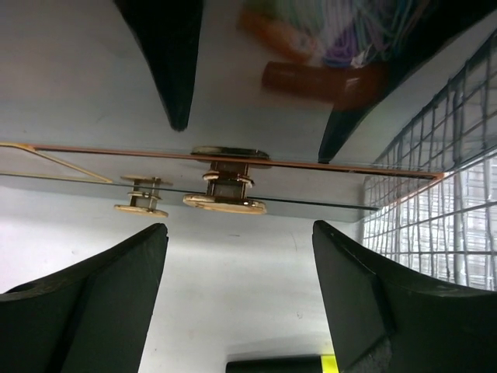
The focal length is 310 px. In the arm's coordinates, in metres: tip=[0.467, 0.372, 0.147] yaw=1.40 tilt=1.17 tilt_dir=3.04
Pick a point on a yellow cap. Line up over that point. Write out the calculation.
Yellow cap: pixel (328, 360)
Going straight down, the gripper lands at: (265, 249)
Offset right in the picture ≈ 0.047 m
Offset up in the picture ≈ -0.082 m
Picture right, in the arm's axes = (cos(yaw), sin(yaw)) = (cos(1.40), sin(1.40)) = (0.170, 0.985)
Picture up, in the arm's axes = (-sin(yaw), cos(yaw)) = (-0.985, 0.170)
Move = offset right × picture right + offset up × picture up = 0.047 × (0.170, 0.985) + (-0.082) × (-0.985, 0.170) = (0.089, 0.032) m
New position = tip + move = (0.467, 0.372) + (0.089, 0.032) = (0.556, 0.404) m
Length of the move = √(0.089² + 0.032²) = 0.095 m
Lined up already (within 0.02 m)? 0.095 ≥ 0.02, so no
